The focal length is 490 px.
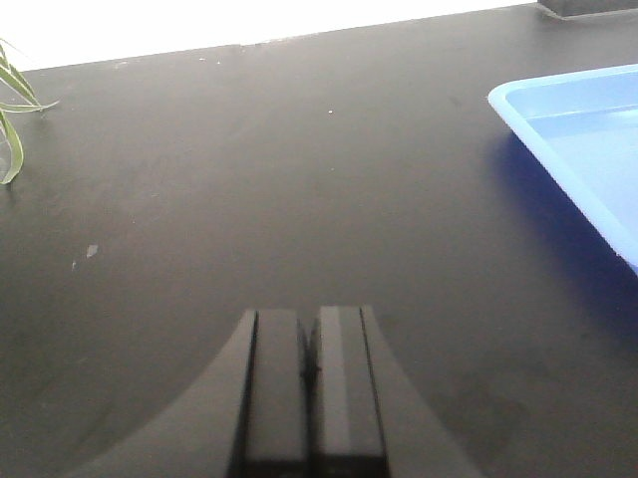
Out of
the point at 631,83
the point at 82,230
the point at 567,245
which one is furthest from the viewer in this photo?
the point at 631,83

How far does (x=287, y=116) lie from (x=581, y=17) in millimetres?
434

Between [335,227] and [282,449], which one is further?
[335,227]

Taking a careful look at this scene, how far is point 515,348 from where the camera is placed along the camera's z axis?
25.3 cm

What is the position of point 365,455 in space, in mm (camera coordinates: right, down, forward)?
(8, 33, 69)

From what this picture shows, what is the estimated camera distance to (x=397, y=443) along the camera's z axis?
2.77 inches

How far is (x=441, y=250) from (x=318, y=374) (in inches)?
9.71

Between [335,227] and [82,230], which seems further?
[82,230]

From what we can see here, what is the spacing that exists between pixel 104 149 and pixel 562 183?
42.9cm

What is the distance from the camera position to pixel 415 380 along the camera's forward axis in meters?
0.245

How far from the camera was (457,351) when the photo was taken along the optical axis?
0.256 meters

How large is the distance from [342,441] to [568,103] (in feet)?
1.456

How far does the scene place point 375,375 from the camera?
3.44 inches

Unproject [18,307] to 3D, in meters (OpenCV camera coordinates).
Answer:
(-0.193, 0.060, 0.330)

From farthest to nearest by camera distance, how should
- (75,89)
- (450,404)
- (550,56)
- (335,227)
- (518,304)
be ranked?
(75,89), (550,56), (335,227), (518,304), (450,404)

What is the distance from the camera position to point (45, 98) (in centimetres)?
67.0

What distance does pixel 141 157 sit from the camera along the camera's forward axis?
49.0cm

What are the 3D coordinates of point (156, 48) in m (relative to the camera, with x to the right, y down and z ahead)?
(-0.236, -0.264, 0.766)

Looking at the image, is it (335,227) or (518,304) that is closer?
(518,304)

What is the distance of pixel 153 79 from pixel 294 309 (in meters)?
0.498

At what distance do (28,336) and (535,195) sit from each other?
0.349 m

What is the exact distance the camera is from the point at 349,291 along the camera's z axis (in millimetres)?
302

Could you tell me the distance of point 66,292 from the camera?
1.102ft
